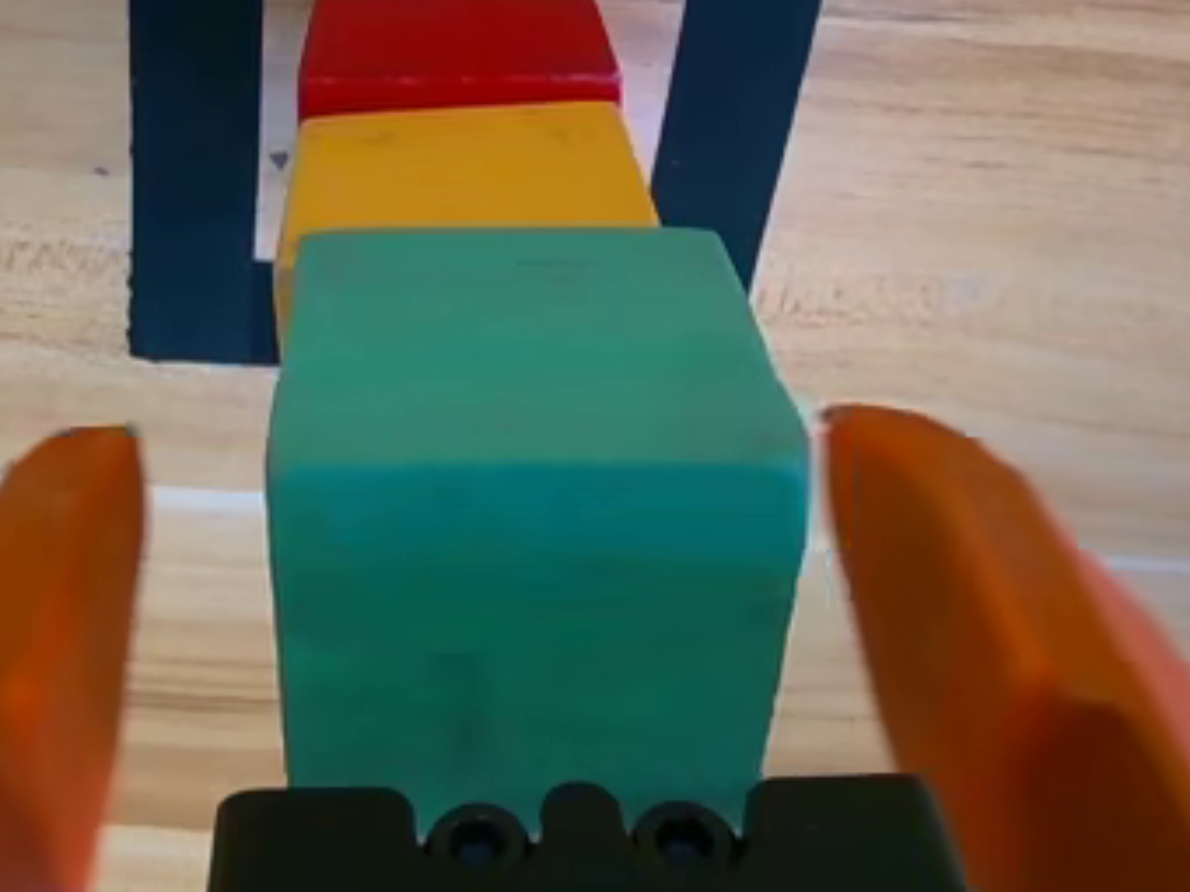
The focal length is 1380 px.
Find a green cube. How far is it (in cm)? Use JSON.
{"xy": [540, 449], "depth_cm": 10.6}
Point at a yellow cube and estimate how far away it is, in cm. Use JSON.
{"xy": [540, 162], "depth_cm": 15.4}
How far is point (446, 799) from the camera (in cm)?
12.1
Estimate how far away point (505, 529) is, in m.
0.11
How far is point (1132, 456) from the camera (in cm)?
24.5
